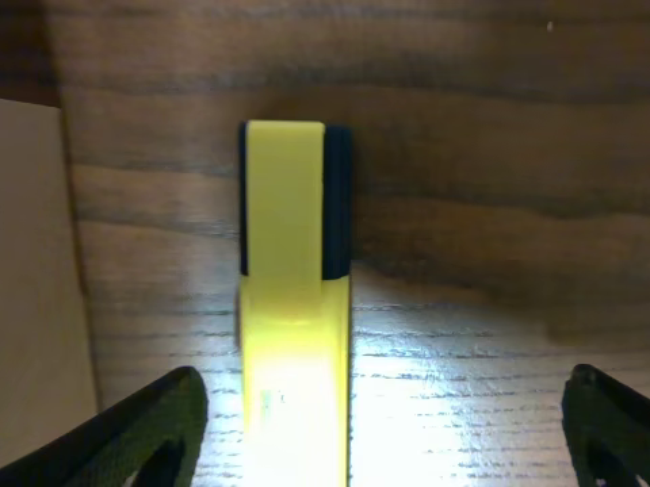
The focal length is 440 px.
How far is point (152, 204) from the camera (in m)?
0.107
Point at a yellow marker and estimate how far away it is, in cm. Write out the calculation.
Position in the image: (295, 153)
Endpoints: (240, 303), (348, 303)
Span in the image = 348 - 240 = 108 px
True span ≈ 2.3 cm
Distance from the camera = focal length × true span / span in the image = 440 × 2.3 / 108 = 9.4 cm
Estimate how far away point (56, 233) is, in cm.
10.1
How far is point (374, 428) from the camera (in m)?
0.115
